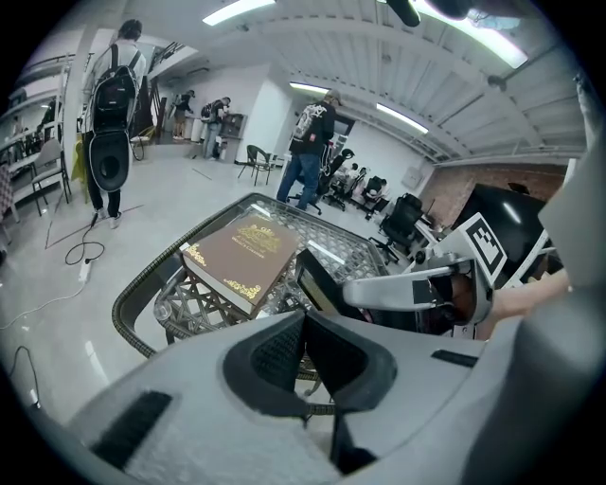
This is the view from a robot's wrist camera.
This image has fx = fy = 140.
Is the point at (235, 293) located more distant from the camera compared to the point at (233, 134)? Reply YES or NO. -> NO
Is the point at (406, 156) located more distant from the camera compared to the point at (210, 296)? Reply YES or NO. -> YES
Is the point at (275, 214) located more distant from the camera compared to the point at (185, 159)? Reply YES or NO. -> NO
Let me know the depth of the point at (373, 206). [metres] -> 4.26 m
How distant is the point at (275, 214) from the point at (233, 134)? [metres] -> 3.82 m
